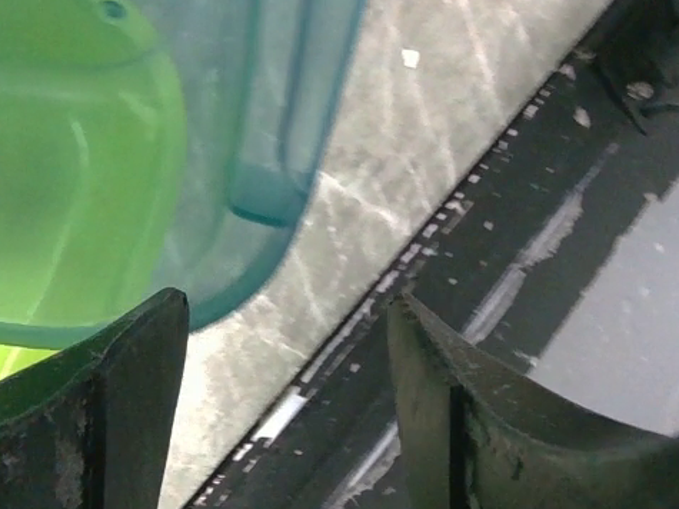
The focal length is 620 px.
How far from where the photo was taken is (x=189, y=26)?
29.3 cm

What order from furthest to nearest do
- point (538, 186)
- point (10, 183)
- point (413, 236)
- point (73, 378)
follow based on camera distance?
point (538, 186), point (413, 236), point (10, 183), point (73, 378)

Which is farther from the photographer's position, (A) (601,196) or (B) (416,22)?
(A) (601,196)

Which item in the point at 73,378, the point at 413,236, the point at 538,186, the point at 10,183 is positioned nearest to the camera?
the point at 73,378

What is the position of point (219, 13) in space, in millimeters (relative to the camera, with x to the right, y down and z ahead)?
(-60, -120, 299)

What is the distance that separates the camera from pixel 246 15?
30.5 centimetres

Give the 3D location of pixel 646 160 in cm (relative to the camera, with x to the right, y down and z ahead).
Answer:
(21.0, -6.5, 42.8)

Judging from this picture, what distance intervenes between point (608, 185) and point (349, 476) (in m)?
0.251

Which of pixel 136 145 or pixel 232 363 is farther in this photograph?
pixel 232 363

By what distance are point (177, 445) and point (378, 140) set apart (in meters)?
0.191

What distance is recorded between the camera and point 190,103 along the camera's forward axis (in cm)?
29.6

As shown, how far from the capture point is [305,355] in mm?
333

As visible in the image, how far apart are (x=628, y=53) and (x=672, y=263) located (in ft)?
0.494

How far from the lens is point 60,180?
277 millimetres

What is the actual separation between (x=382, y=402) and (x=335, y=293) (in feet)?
0.226

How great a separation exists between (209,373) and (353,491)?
10.8 centimetres

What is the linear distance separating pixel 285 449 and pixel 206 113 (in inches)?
7.06

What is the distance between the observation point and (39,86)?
0.886ft

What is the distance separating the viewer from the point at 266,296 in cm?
32.1

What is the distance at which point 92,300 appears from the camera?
0.281 metres

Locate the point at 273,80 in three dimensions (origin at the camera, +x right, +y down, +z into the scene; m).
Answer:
(-0.034, -0.090, 0.313)

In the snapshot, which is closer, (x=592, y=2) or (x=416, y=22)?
(x=416, y=22)

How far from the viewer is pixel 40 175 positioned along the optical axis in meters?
0.272
